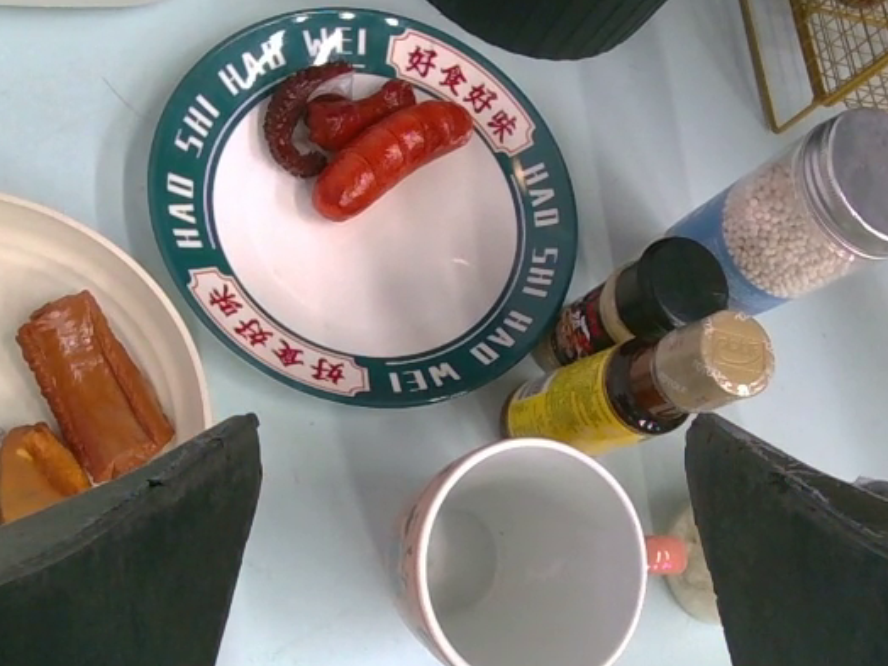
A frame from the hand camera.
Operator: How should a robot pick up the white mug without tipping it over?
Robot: It should grip the mug firmly by its handle or rim and keep it upright while lifting.
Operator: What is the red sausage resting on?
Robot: The red sausage is on the plate with the green rim.
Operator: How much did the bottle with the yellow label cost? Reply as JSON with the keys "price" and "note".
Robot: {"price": null, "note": "The photo does not show what the bottle cost."}
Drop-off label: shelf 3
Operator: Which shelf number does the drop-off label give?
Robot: The drop-off label gives shelf 3.
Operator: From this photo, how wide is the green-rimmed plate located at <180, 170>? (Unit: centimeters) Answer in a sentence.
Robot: The breadth of the green-rimmed plate located at <180, 170> is about 19.9 centimetres.
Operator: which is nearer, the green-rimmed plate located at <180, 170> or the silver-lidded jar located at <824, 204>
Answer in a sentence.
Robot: In this photo, of the green-rimmed plate located at <180, 170> and the silver-lidded jar located at <824, 204>, the one closer to the camera is the silver-lidded jar.
